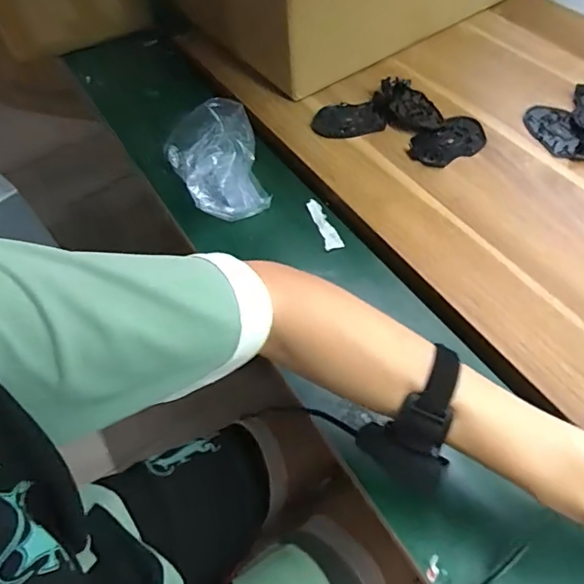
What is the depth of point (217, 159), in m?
0.627
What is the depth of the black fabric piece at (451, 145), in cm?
67.7
